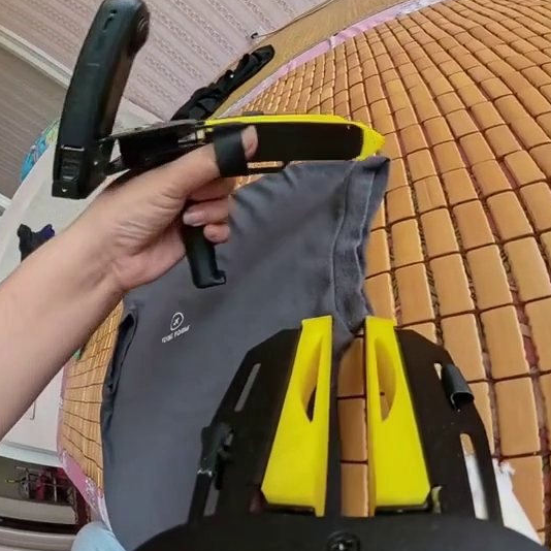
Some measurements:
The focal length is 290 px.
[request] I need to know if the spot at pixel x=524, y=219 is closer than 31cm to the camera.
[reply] Yes
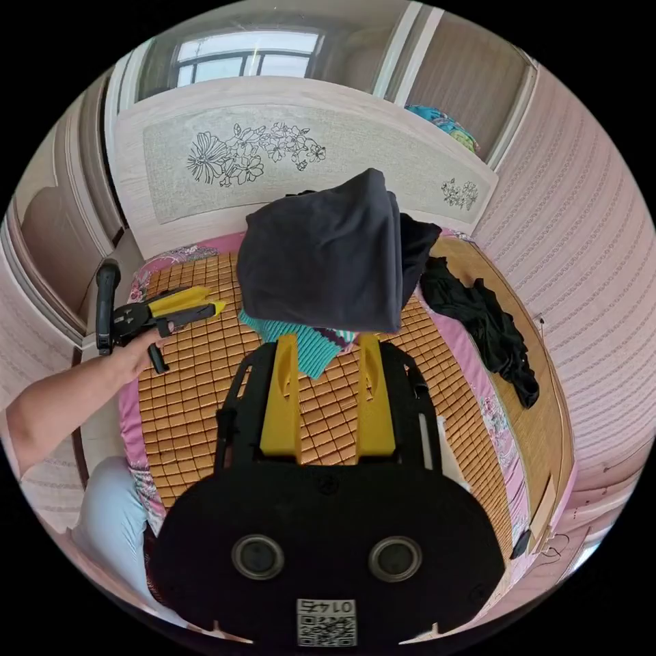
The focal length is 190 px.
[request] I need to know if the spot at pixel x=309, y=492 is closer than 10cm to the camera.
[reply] Yes
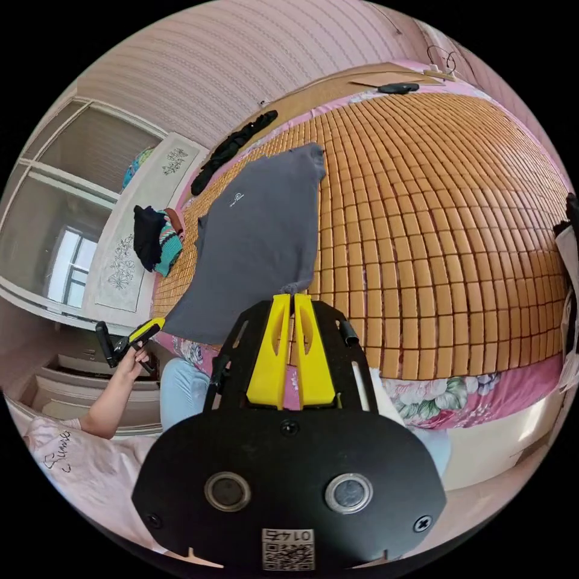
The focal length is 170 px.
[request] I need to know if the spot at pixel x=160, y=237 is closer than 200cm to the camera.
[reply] Yes
